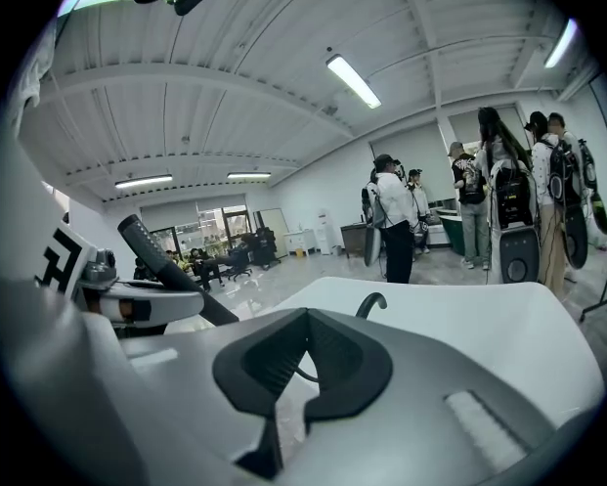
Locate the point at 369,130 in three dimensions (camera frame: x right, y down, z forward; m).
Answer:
(1.382, -2.361, 2.475)

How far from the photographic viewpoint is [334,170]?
3.479 meters

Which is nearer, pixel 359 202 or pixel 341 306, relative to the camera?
pixel 341 306

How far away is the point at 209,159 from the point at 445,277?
14.511ft

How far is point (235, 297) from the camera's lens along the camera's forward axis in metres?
2.533

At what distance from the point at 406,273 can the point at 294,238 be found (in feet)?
11.832

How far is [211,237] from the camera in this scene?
13.661ft

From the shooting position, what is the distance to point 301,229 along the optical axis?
4777 mm

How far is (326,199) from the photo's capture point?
385.1cm

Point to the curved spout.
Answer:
(371, 304)

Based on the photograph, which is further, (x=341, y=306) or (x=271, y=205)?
(x=271, y=205)

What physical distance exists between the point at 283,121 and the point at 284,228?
11.426 feet

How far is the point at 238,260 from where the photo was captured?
360.6cm

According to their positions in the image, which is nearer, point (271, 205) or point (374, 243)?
point (374, 243)

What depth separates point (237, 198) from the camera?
463.9 cm

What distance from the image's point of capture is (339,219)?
3732mm

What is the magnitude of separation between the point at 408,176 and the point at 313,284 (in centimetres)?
306.7

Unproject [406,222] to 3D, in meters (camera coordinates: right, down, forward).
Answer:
(0.916, -0.179, 1.153)
